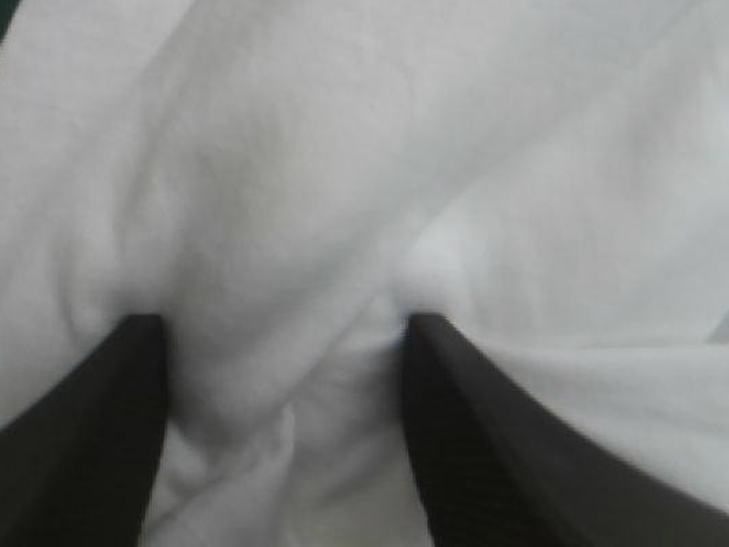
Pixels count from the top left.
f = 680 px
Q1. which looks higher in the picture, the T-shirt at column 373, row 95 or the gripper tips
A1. the T-shirt at column 373, row 95

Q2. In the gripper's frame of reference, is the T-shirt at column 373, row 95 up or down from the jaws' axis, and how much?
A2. up: 1.8 inches

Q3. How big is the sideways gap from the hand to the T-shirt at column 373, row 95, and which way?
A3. right: 0.5 inches

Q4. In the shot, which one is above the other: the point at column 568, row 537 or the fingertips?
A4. the fingertips

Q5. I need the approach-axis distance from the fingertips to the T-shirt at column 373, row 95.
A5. 0.4 inches

